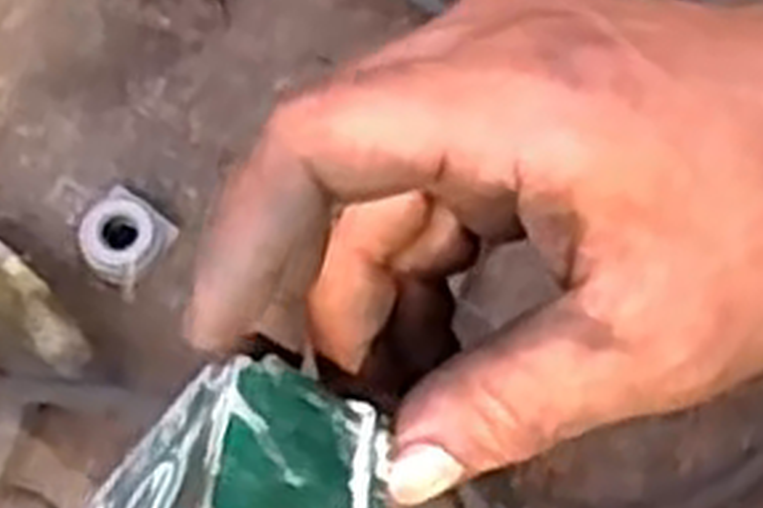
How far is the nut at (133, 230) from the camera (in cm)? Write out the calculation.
Opposite edges: (152, 202), (89, 269)
Physical size: about 3.1 cm
Size in pixels = sqrt((152 - 89)^2 + (269 - 202)^2) = 92 px
Focal length: about 1630 px
Depth = focal length * physical size / size in pixels = 1630 * 3.1 / 92 = 54.9 cm
